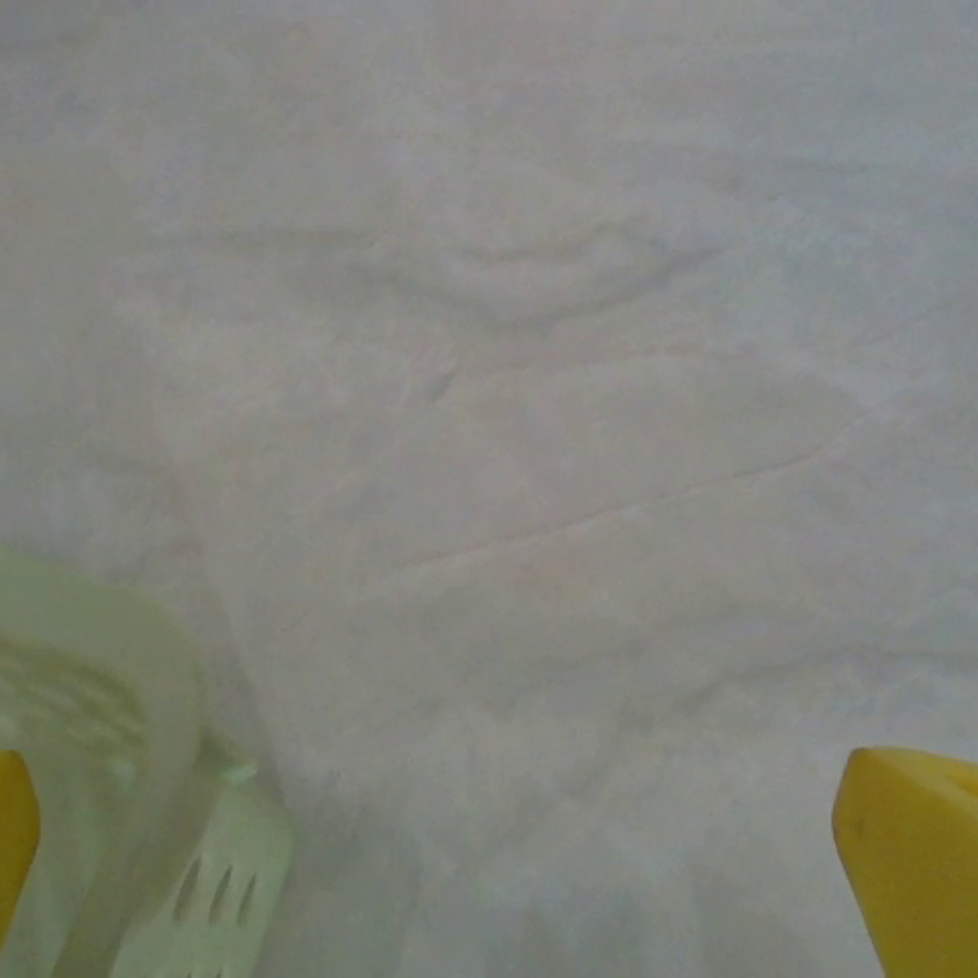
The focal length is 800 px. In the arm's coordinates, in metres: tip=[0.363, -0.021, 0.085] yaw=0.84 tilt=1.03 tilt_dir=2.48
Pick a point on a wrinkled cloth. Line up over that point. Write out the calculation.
Wrinkled cloth: at (573, 388)
Going straight down, the gripper lands at: (474, 874)
Offset right in the image ≈ 0.030 m
Offset up in the image ≈ 0.110 m
Image right, in the arm's axes = (cos(yaw), sin(yaw)) = (cos(0.84), sin(0.84)) = (0.667, 0.745)
Image up, in the arm's axes = (-sin(yaw), cos(yaw)) = (-0.745, 0.667)
Move = offset right × image right + offset up × image up = 0.030 × (0.667, 0.745) + 0.110 × (-0.745, 0.667) = (-0.062, 0.096) m
Goal = tip + move = (0.363, -0.021) + (-0.062, 0.096) = (0.301, 0.075) m
Distance to move = √((-0.062)² + 0.096²) = 0.114 m
Lined up before moving (within 0.02 m)? 0.114 ≥ 0.02, so no
